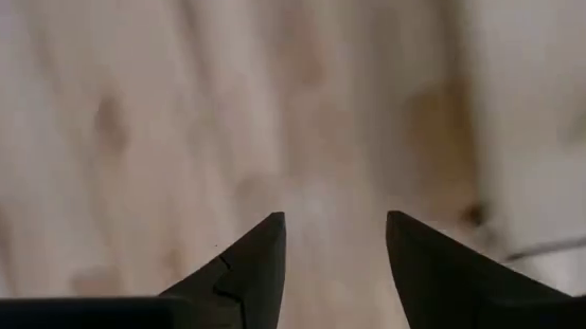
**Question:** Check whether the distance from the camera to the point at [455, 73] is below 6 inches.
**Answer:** nope

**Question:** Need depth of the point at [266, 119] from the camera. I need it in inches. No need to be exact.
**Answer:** 9

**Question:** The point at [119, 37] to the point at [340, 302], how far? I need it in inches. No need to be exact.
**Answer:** 9

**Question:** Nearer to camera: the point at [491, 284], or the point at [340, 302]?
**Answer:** point at [491, 284]

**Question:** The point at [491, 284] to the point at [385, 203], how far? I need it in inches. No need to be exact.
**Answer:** 6

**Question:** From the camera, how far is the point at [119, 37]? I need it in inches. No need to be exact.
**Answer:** 9

